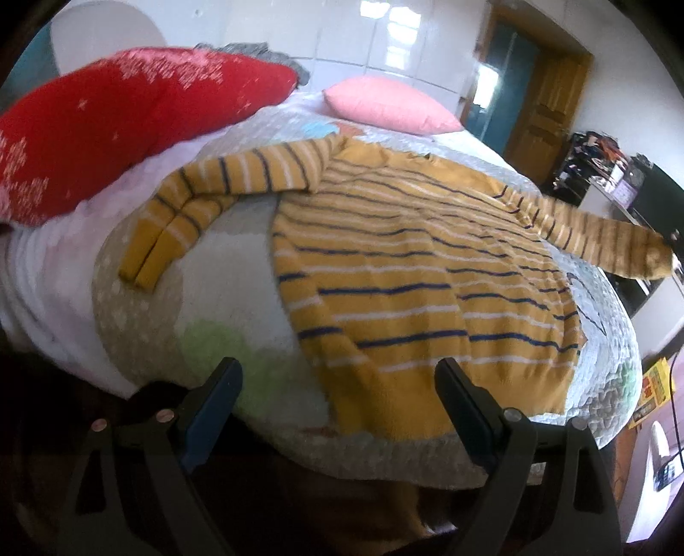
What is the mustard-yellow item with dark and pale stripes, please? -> A long-sleeved striped top
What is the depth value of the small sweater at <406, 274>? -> I'd say 20.4 centimetres.
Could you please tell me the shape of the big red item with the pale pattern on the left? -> It is a long, plump cushion shape with rounded edges.
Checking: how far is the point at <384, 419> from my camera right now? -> The point at <384, 419> sits about 15.3 centimetres away.
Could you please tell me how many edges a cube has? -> A cube has twelve edges.
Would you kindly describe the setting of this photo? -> It looks like a bedroom, with a bed in front of a pale tiled wall and a wooden doorway.
